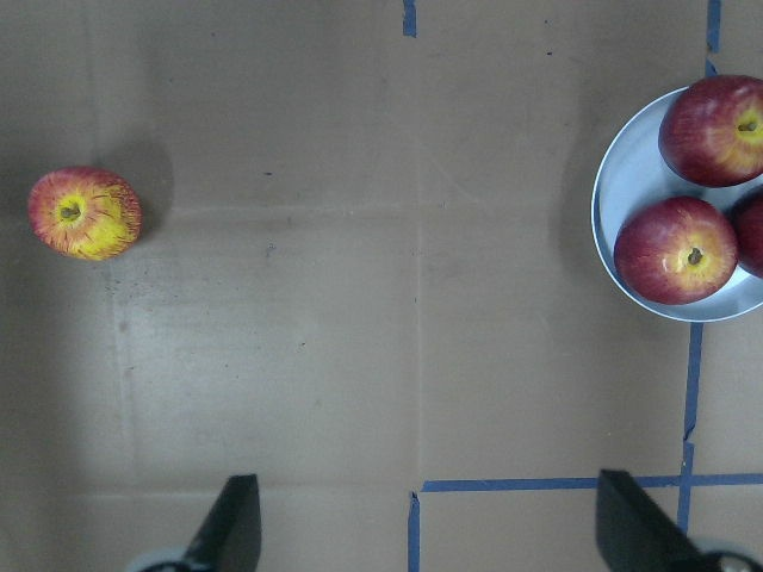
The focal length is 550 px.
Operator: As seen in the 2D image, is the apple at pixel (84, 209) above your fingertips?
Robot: Yes.
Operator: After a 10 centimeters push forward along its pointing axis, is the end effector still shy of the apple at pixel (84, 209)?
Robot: Yes.
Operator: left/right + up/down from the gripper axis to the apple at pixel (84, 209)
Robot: 222 millimeters left, 89 millimeters up.
